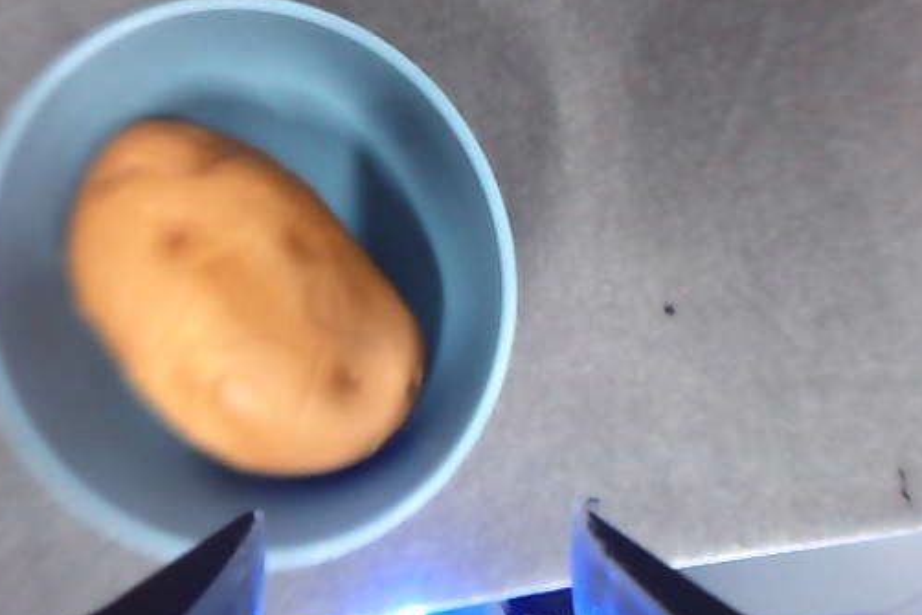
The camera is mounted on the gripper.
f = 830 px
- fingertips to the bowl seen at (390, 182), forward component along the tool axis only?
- 10.7 centimeters forward.
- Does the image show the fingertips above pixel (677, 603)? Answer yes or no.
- Yes.
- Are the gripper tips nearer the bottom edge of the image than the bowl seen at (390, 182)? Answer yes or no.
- Yes.
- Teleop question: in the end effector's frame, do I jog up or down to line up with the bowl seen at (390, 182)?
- You'd move up.
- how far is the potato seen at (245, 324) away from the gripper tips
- 6.8 centimeters in a straight line.
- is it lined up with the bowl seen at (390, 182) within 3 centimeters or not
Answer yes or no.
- No.
